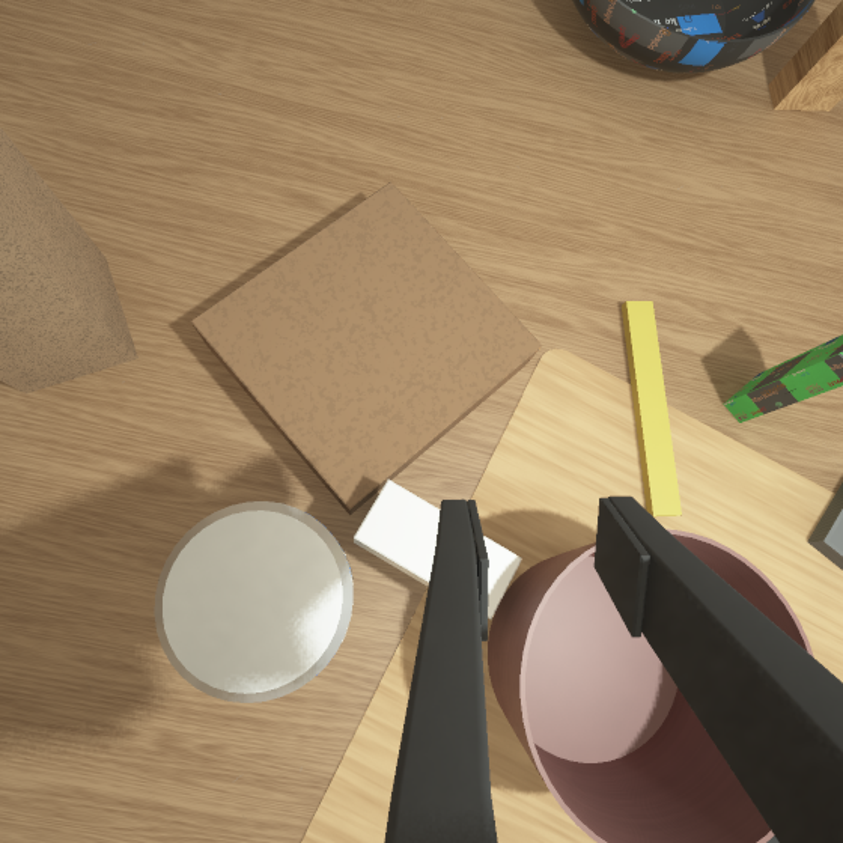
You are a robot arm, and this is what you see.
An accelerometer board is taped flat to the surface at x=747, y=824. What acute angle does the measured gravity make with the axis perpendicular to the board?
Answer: 86°
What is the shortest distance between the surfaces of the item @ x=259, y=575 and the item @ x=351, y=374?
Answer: 0.6 in
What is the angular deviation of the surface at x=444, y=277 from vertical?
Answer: 90°
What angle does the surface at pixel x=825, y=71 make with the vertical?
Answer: 0°
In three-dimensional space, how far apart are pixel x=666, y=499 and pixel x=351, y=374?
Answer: 8.0 in
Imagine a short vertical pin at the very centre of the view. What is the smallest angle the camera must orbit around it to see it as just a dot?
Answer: 15°
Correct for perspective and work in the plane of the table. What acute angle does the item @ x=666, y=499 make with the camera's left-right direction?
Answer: 88°
